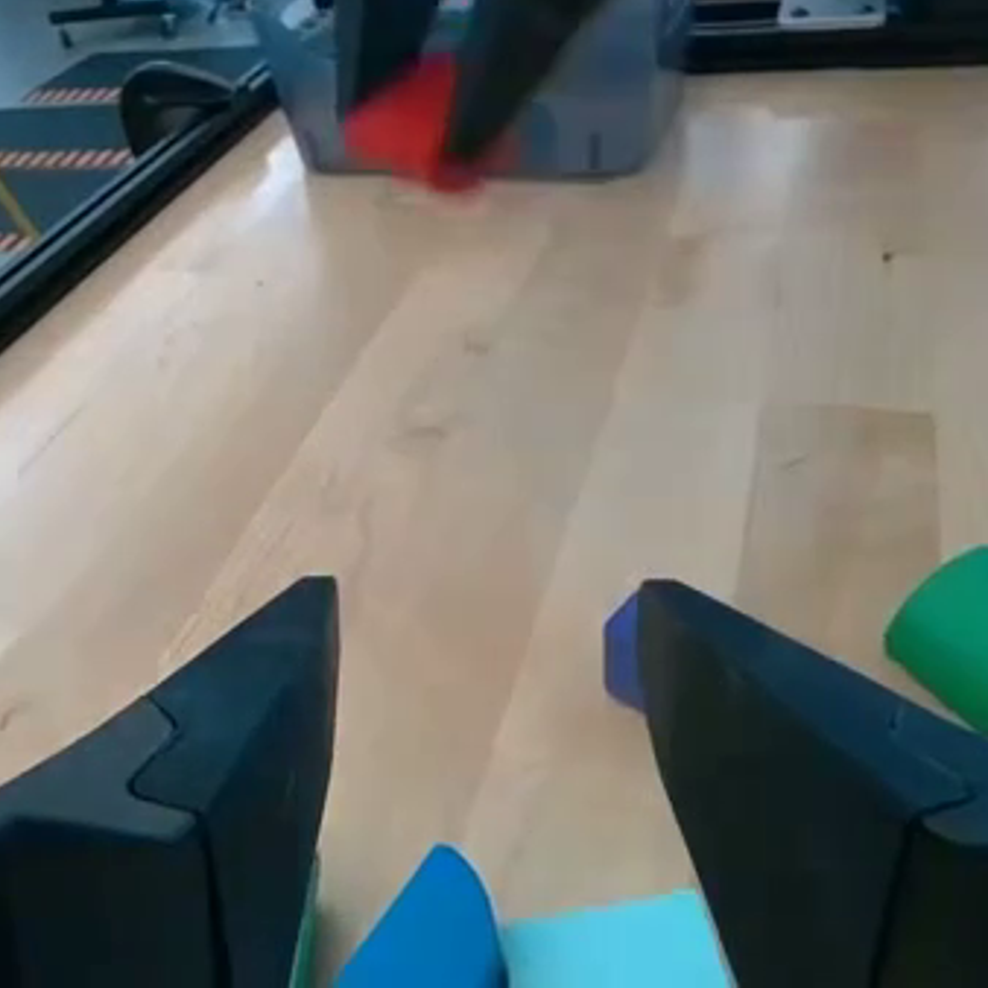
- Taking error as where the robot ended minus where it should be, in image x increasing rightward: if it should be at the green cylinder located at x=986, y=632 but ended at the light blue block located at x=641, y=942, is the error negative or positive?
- Negative.
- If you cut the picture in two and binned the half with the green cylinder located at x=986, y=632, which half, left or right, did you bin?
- Right.
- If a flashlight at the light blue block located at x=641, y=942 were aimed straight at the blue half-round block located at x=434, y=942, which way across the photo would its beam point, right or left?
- Left.
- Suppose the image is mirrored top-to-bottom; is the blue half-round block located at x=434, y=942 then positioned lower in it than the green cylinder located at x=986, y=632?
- No.
